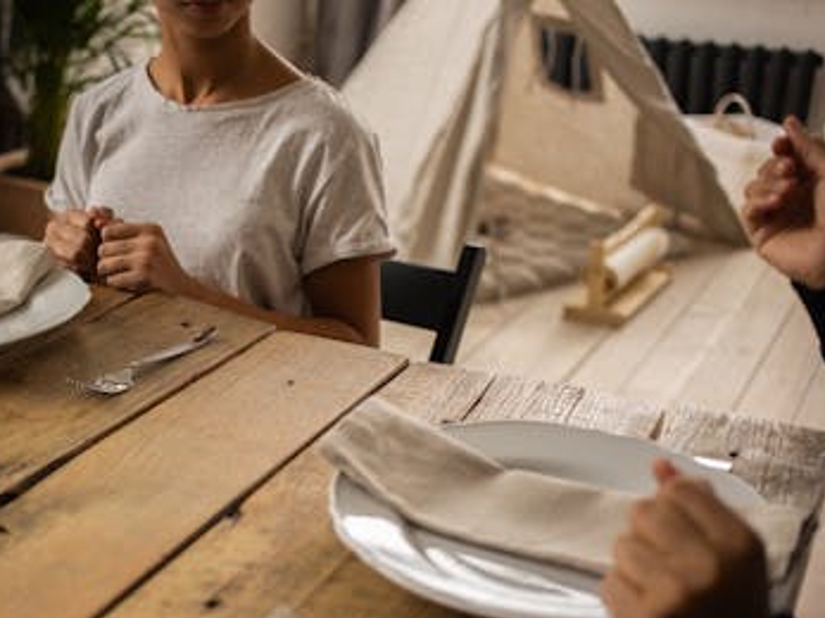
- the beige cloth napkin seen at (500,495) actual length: 262 millimetres.
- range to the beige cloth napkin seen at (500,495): 1186 millimetres.
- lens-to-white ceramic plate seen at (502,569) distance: 1139 millimetres.
